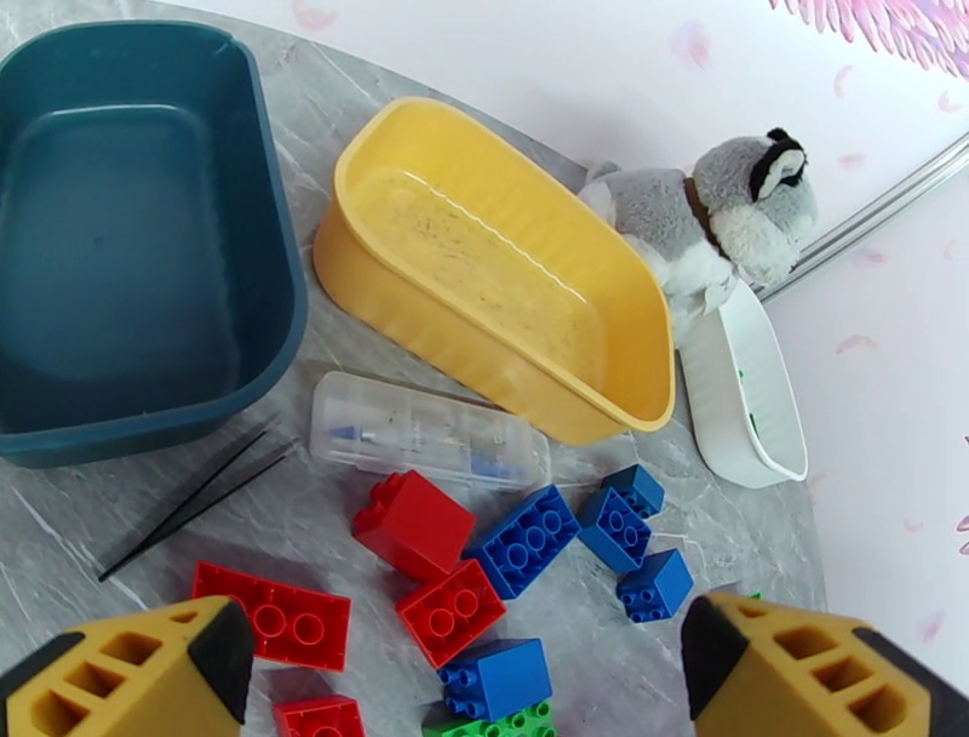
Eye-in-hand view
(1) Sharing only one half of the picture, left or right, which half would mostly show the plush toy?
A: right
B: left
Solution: A
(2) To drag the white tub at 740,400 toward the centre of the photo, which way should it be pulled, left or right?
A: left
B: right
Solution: A
